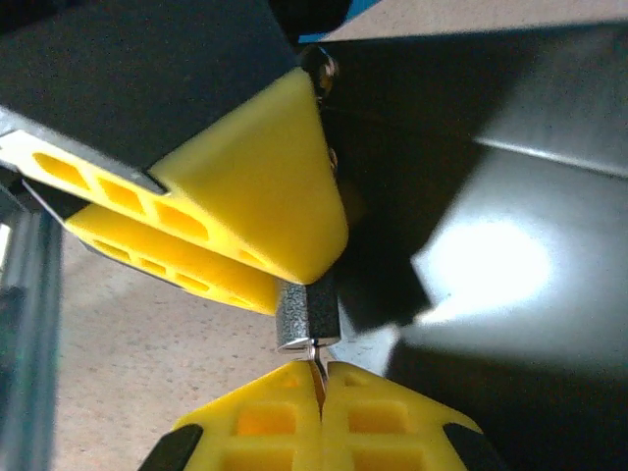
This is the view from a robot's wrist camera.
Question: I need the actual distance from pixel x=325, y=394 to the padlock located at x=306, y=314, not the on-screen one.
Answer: 1.6 centimetres.

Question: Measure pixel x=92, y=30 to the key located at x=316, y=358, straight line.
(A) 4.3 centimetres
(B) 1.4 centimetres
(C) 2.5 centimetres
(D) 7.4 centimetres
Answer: D

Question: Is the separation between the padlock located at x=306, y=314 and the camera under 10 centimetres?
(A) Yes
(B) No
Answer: A

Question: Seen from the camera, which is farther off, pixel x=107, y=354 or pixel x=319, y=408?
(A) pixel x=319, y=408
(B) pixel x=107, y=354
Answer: B

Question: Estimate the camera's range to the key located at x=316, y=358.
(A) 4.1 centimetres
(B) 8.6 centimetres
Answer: B

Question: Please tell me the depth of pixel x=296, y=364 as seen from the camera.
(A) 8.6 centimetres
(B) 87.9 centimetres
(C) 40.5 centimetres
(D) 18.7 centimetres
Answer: A

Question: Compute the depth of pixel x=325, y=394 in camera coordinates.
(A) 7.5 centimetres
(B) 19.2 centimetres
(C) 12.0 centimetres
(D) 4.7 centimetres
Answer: A

